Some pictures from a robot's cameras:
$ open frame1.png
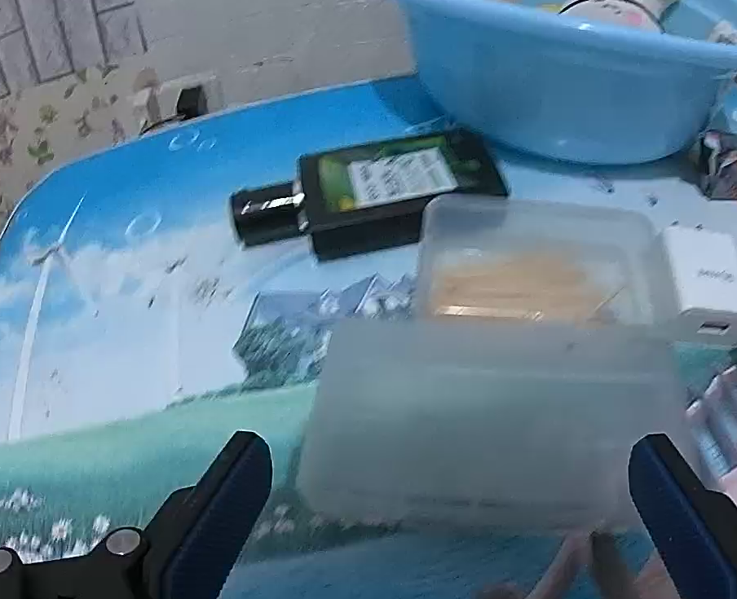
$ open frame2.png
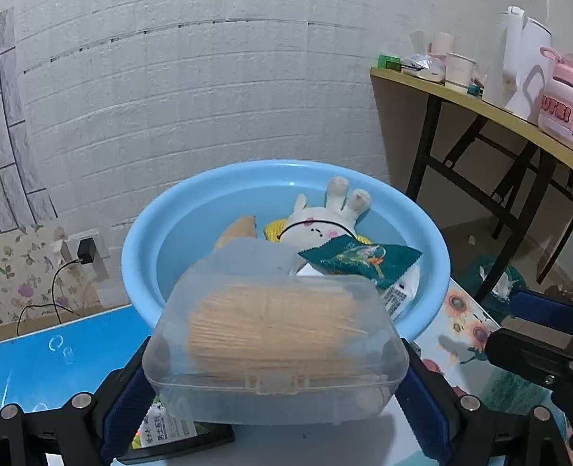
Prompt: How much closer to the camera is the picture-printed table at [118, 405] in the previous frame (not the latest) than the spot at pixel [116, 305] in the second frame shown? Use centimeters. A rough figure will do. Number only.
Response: 66

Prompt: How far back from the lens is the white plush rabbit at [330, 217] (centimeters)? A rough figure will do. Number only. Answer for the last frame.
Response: 28

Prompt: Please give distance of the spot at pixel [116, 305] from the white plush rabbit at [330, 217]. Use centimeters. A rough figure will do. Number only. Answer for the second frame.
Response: 87

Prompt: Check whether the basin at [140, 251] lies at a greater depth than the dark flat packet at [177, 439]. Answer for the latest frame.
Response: yes

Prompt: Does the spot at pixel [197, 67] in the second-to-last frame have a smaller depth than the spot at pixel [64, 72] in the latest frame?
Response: no

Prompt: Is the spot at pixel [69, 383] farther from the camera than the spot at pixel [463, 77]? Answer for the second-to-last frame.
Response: no

